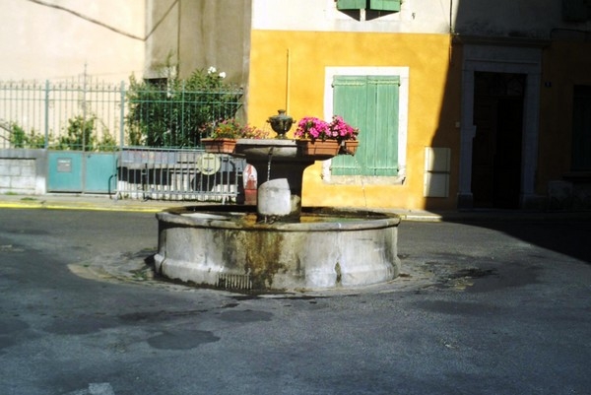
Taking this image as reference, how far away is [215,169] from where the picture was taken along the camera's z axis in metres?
18.1

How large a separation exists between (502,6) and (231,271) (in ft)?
41.2

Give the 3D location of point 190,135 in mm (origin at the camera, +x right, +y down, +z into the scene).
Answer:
(-2280, -1349, 18984)

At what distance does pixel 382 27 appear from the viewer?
18.5m

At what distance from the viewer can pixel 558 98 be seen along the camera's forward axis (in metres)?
19.1

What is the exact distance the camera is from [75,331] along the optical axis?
6.21 meters

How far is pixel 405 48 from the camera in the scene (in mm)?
18500

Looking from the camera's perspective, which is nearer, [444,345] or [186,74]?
[444,345]

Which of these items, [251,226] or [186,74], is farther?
[186,74]

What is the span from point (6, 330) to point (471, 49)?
14.2 meters

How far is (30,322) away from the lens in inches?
254

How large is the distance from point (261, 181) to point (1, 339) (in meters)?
4.00

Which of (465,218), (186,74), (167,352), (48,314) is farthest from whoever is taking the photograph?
(186,74)

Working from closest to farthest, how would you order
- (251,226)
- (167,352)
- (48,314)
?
(167,352)
(48,314)
(251,226)

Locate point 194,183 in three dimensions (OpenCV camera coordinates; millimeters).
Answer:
(-2135, -292, 18469)

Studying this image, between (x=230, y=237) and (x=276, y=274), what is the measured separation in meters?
0.55

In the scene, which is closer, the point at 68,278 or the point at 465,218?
the point at 68,278

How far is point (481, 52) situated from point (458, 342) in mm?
13357

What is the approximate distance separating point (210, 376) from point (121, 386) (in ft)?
1.74

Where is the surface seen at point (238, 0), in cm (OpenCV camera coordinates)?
(-123, -428, 1895)

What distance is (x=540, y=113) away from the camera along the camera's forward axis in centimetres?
1894

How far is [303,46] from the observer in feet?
60.7

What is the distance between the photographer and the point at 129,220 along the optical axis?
14500mm
